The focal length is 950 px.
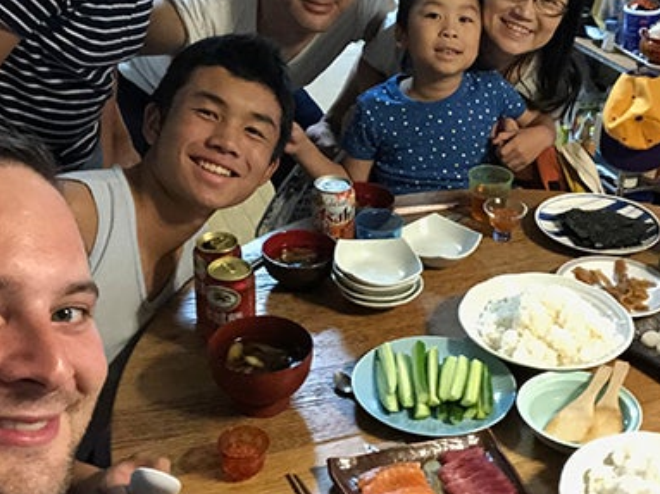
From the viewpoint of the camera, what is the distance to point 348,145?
7.26 ft

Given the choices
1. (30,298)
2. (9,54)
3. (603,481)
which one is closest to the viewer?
(30,298)

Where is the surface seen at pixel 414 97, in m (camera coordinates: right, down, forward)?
(0.20, -0.35, 2.19)

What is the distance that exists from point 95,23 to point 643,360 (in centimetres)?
132

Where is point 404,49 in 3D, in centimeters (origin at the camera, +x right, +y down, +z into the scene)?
(18, -47, 226)

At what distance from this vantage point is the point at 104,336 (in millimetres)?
1586

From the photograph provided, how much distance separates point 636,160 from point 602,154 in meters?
0.13

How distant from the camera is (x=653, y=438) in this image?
129 cm

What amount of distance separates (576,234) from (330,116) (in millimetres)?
860

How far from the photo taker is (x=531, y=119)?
2349 millimetres

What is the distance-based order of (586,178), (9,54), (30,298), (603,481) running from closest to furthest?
(30,298) < (603,481) < (9,54) < (586,178)

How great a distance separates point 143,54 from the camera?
241 centimetres

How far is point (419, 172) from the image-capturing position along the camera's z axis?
2196 millimetres

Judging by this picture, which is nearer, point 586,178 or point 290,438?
point 290,438

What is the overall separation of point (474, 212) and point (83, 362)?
3.69 feet

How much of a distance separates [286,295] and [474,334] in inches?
13.6

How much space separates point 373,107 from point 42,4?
742mm

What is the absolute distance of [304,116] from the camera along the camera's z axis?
267 cm

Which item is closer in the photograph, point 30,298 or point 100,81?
point 30,298

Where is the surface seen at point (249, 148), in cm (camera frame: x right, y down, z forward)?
(-14, -17, 162)

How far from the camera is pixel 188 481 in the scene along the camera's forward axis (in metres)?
1.27

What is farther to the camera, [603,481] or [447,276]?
[447,276]

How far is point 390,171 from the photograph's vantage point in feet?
7.27
